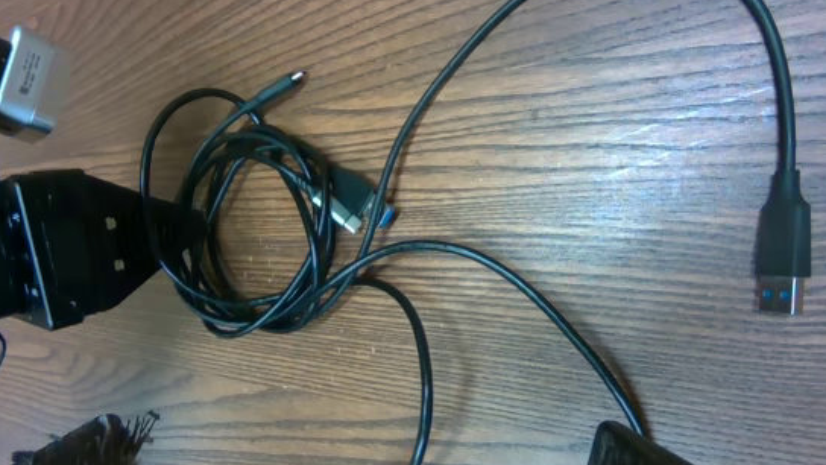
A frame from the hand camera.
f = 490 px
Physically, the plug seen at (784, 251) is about 50 mm in length.
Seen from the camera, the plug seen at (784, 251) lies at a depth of 171 mm.
